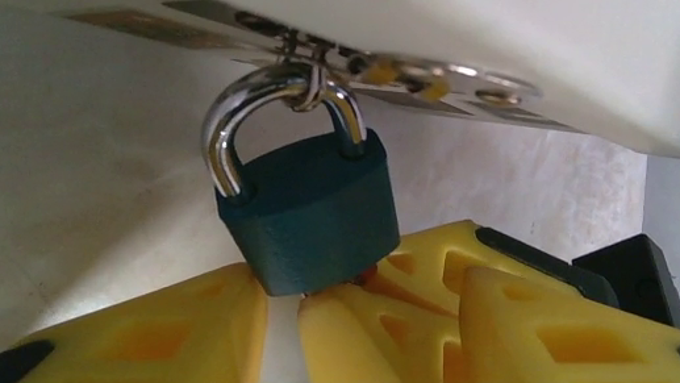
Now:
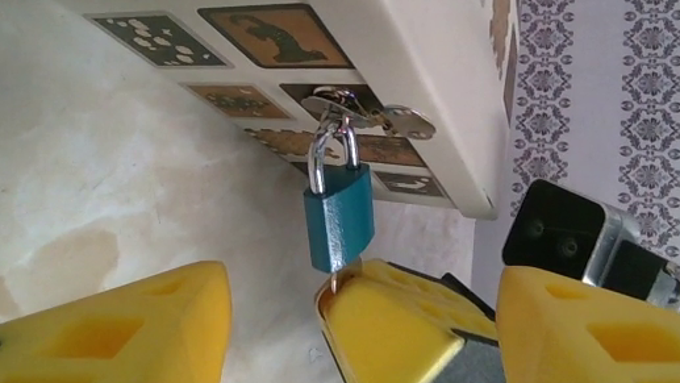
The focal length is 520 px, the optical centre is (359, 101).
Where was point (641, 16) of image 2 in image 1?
out of view
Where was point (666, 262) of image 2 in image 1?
moved
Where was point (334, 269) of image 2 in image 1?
moved
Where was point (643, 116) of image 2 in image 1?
out of view
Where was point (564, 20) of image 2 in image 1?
out of view
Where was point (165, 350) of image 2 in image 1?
on the gripper
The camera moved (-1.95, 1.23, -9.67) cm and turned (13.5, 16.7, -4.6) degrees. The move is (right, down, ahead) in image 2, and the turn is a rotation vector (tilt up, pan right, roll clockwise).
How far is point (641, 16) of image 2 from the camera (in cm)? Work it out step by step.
Match in image 1: out of view, so can't triangulate
Depth by eye ≈ 67.7 cm
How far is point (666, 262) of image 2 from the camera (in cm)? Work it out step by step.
Match in image 1: it moved, so can't triangulate
Depth by eye ≈ 19.0 cm
